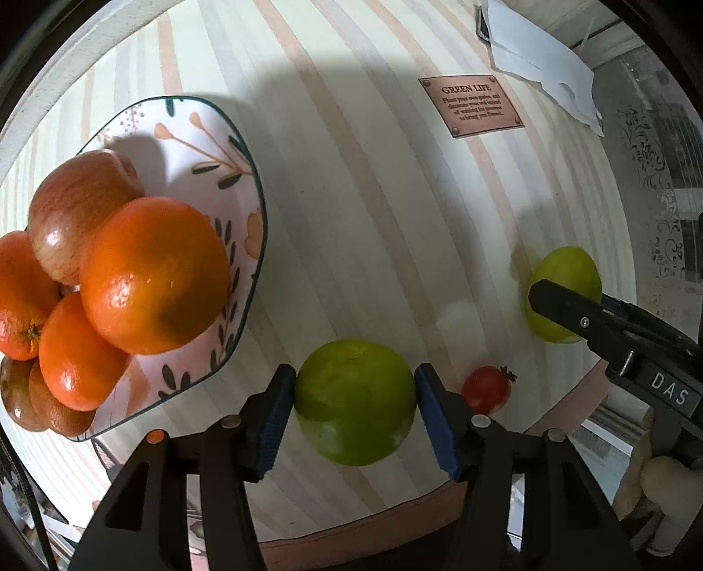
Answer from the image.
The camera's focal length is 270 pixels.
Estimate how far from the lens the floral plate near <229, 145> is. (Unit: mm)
99 millimetres

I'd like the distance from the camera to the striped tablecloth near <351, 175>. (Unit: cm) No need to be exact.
11 centimetres

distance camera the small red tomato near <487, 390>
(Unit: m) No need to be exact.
0.13 metres

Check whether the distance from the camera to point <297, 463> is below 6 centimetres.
No

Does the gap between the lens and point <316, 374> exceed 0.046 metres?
Yes

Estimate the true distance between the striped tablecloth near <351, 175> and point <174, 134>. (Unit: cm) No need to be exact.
9 centimetres

